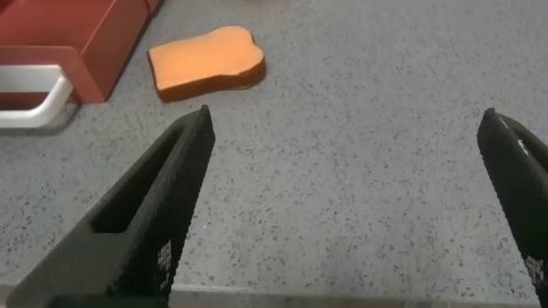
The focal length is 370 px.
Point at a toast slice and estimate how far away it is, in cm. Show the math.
Position in the image: (207, 59)
Edge pixels: (153, 75), (261, 50)
Size in the image = √((261 − 153)² + (75 − 50)²) = 111 px
Actual size ≈ 11.2 cm
Distance = focal length × actual size / size in the image = 370 × 11.2 / 111 = 37.3 cm
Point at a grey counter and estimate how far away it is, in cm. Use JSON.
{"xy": [411, 133], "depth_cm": 35.0}
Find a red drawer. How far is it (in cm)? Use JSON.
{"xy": [42, 14], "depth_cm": 47.7}
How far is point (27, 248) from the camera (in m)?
0.265
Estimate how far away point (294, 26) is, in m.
0.479
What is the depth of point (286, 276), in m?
0.255
